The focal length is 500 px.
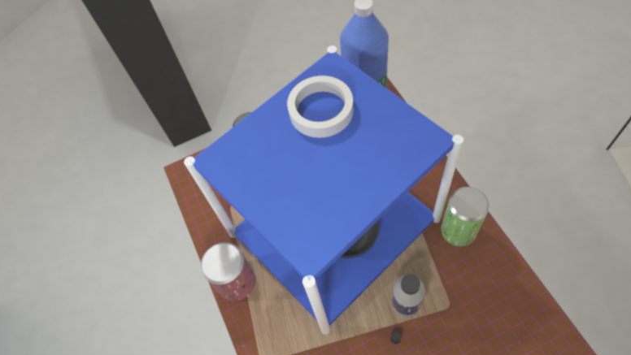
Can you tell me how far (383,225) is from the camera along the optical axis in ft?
3.132

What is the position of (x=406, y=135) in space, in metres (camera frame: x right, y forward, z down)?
(0.135, 0.739, -0.062)

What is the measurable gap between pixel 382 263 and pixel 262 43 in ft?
5.861

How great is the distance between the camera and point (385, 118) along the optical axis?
29.81 inches

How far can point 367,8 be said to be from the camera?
832 mm

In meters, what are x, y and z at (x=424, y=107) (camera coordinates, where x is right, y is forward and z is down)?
(0.476, 2.185, -0.304)

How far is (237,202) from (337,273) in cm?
29.0

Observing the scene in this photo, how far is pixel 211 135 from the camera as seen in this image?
222.1cm

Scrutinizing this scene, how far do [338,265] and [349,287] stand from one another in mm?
46

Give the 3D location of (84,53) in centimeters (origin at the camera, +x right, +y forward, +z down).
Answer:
(-115.9, 254.4, -62.4)

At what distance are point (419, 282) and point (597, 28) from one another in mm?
2083

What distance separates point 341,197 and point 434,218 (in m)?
0.320

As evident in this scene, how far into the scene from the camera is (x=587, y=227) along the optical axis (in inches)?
72.93

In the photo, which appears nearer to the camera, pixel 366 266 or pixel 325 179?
pixel 325 179

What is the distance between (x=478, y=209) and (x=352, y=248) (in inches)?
9.38

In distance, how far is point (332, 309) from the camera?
88.6cm

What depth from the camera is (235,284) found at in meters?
0.856

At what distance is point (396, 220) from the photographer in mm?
957

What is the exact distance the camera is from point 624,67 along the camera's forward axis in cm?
219.0
